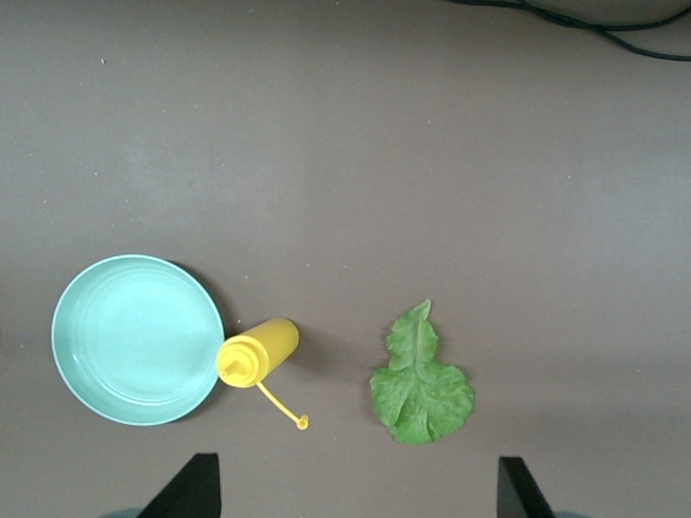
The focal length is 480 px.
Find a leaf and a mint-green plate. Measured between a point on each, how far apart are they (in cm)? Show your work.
Leaf: at (422, 396), depth ≈ 55.5 cm
Mint-green plate: at (137, 326), depth ≈ 55.4 cm
Offset in the image plane ≈ 34.5 cm
Depth offset = 55.5 - 55.4 = 0.1 cm
Distance = √(offset in the image plane² + depth offset²) = √(34.5² + 0.1²) = 34.5 cm
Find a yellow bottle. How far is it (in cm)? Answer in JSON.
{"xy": [253, 353], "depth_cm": 41.1}
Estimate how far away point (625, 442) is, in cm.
56.8
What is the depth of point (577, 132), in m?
0.534
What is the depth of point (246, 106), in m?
0.535
